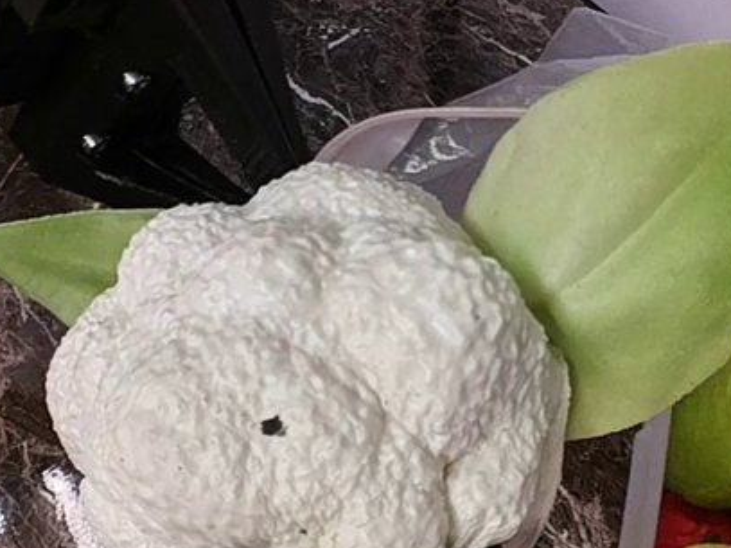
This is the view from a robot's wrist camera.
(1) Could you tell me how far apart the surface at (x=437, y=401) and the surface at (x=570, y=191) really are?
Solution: around 4.8 centimeters
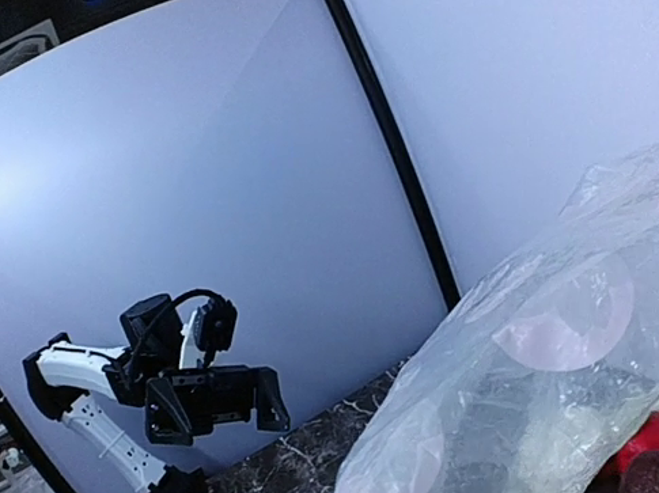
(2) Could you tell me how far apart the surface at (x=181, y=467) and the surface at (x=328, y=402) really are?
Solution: around 36.5 centimeters
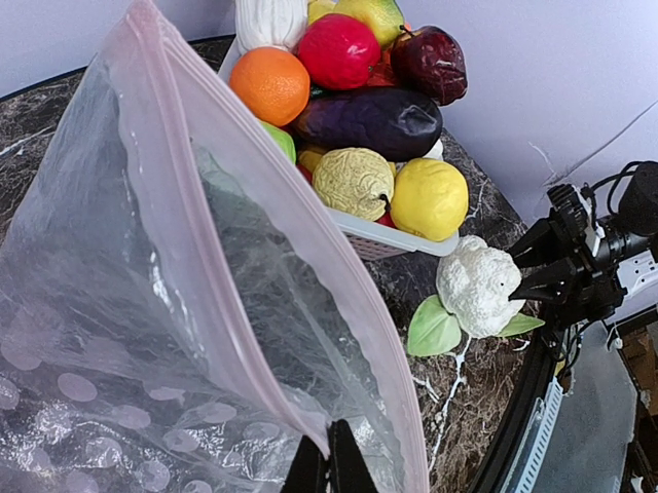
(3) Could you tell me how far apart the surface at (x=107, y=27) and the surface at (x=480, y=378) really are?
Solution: around 67.8 centimeters
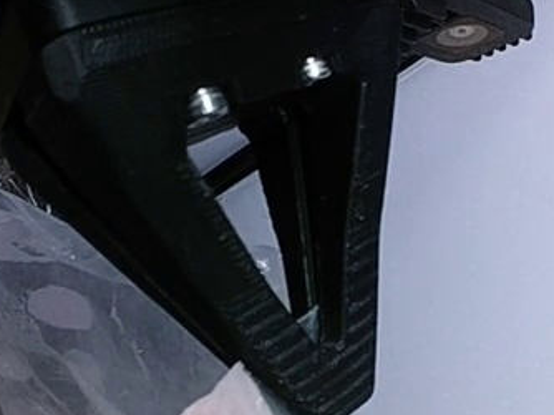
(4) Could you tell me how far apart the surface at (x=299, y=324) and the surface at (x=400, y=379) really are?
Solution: around 61.7 centimeters
